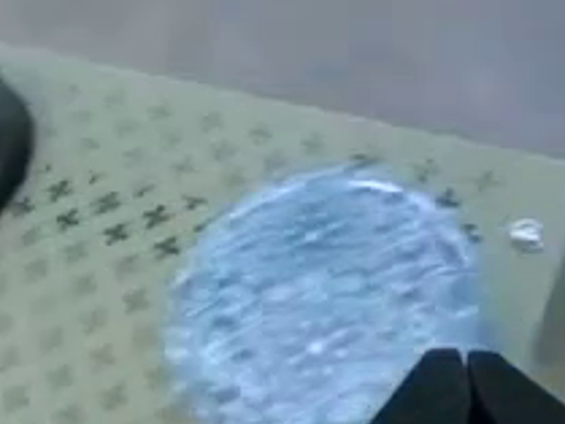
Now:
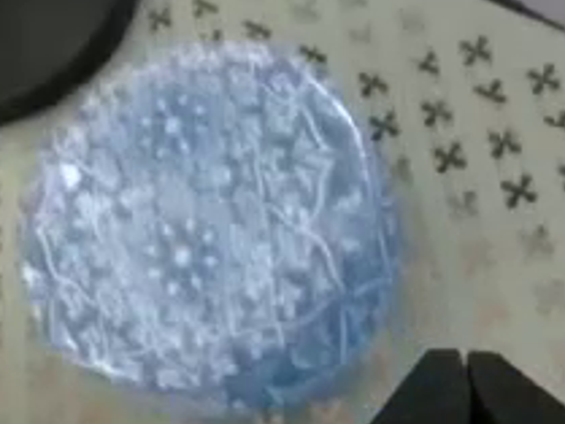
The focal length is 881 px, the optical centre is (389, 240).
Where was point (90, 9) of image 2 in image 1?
out of view
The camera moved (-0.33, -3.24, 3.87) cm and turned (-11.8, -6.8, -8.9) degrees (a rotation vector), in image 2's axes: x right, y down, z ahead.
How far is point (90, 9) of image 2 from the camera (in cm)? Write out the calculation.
In image 1: out of view, so can't triangulate
Depth by eye ≈ 19.6 cm
